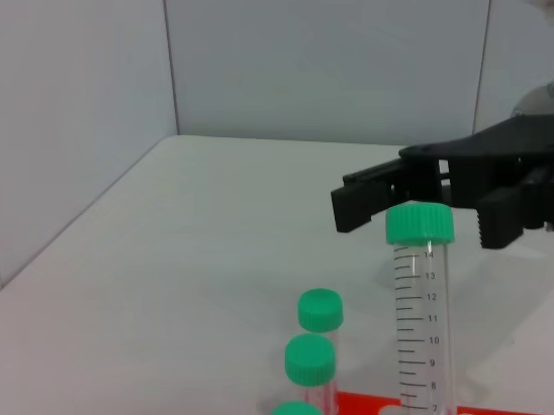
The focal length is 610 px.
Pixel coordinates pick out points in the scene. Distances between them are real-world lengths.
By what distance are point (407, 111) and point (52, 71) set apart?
16.98 inches

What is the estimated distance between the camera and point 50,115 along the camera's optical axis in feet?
1.799

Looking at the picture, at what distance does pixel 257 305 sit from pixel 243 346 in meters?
0.049

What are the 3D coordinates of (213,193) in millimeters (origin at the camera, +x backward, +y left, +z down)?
(-667, 69, -15)

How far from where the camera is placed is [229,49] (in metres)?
0.779

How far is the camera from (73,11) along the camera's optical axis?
0.566 m

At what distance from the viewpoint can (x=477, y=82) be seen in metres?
0.746

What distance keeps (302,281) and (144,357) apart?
0.147 meters

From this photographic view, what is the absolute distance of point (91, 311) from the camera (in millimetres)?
480

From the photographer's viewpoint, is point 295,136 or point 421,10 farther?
point 295,136

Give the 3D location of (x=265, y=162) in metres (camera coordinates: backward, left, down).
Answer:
(-0.743, 0.014, -0.055)

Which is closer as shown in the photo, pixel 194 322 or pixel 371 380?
pixel 371 380

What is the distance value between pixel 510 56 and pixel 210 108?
0.377 meters

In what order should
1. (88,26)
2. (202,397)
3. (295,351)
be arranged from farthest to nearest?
(88,26) → (202,397) → (295,351)

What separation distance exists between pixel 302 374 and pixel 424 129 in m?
0.589

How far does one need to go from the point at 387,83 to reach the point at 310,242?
291 millimetres

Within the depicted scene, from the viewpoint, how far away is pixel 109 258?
1.799 ft

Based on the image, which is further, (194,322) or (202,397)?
(194,322)

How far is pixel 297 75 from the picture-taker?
78.0 cm

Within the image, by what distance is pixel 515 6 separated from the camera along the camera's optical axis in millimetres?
698

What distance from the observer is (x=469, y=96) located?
75.5 cm

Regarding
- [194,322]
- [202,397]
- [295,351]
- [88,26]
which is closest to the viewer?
[295,351]

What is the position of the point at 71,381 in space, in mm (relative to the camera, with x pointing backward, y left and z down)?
(-413, 136, 115)
